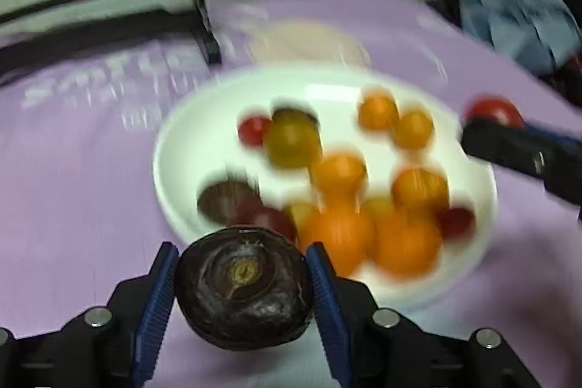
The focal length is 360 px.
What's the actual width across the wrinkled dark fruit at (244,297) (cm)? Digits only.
4.3

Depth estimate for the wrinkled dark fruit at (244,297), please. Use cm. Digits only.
10.2

